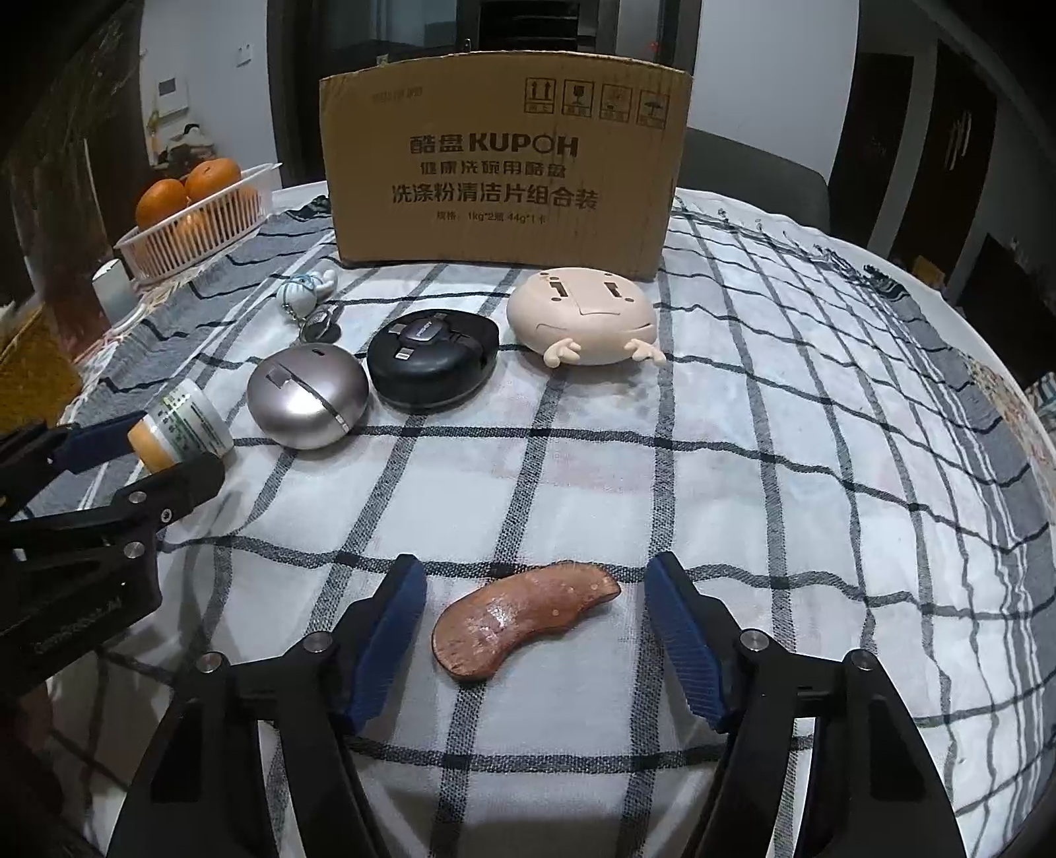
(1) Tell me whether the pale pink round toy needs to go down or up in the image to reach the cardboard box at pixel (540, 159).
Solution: up
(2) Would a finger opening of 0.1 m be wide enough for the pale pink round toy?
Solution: yes
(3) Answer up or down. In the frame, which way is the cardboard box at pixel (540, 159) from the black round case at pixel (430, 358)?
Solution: up
